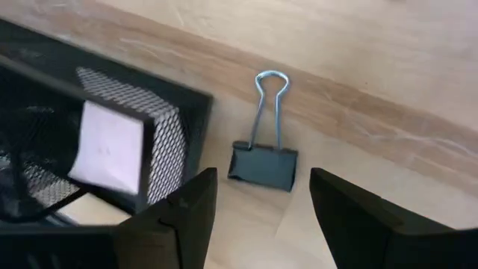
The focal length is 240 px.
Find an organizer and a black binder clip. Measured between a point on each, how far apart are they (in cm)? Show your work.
Organizer: at (113, 142), depth ≈ 13.8 cm
Black binder clip: at (263, 164), depth ≈ 11.7 cm
Offset in the image plane ≈ 8.5 cm
Depth offset = 13.8 - 11.7 = 2.1 cm
Straight-line distance = sqrt(offset in the image plane^2 + depth offset^2) = sqrt(8.5^2 + 2.1^2) = 8.8 cm
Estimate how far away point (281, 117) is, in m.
0.115
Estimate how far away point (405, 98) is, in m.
0.096
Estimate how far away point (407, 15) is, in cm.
8.8
